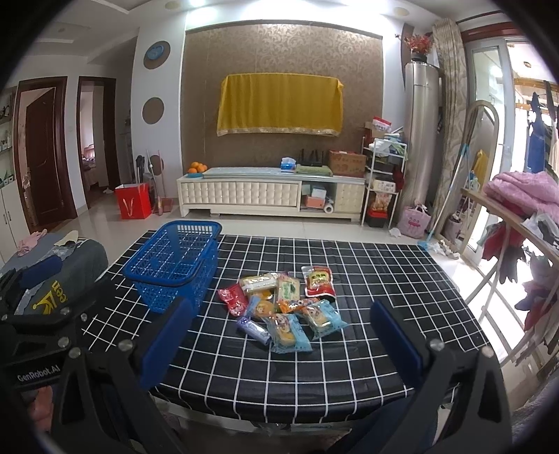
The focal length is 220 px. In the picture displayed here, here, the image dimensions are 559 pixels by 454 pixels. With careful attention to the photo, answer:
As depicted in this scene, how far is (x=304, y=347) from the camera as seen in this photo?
1.165 ft

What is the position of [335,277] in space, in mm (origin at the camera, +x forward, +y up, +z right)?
(568, -112, 151)

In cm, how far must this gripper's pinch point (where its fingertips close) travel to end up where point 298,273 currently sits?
46.1

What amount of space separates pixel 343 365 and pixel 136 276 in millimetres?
425

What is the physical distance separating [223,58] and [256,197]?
4.778 ft

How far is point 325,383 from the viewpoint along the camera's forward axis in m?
0.30

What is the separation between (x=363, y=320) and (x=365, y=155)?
1.63 meters

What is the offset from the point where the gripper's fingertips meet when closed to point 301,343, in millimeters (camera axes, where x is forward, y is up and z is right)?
(223, -157, 36)

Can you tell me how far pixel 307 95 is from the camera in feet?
5.26

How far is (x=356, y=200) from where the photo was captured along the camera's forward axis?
181.6cm

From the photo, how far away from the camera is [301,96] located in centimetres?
161.4

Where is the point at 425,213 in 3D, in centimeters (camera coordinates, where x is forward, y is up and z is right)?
(157.2, 20.5, 127.5)

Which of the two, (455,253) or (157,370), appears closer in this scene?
(157,370)

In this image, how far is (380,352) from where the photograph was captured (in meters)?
0.35

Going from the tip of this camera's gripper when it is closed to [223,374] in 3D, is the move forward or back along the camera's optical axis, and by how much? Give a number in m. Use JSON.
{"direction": "forward", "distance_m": 0.179}

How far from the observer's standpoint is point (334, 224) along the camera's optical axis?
1864mm

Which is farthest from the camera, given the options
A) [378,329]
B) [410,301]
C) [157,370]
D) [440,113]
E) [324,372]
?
[440,113]

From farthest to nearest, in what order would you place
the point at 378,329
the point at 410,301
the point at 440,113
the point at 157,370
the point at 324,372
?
the point at 440,113, the point at 410,301, the point at 324,372, the point at 378,329, the point at 157,370

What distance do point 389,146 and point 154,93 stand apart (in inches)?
92.34

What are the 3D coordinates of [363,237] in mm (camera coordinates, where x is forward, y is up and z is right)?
(1675, -2, 681)

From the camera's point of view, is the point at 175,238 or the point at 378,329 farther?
the point at 175,238

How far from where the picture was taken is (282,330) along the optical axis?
1.181ft

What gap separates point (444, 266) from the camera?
4.256 ft

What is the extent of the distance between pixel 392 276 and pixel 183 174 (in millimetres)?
2164

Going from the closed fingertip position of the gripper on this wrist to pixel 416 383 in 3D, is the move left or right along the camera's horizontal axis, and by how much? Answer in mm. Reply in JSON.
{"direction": "right", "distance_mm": 53}

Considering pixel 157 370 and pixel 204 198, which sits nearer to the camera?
pixel 157 370

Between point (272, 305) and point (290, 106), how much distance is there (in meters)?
1.80
